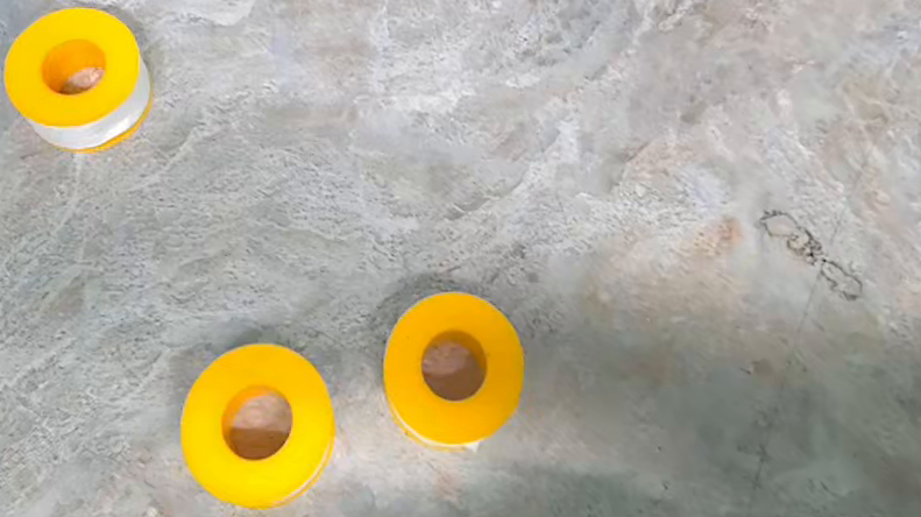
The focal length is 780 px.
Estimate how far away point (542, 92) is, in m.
0.403
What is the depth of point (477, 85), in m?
0.402
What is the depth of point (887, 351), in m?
0.364
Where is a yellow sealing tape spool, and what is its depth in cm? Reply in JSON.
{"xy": [454, 321], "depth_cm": 33.4}
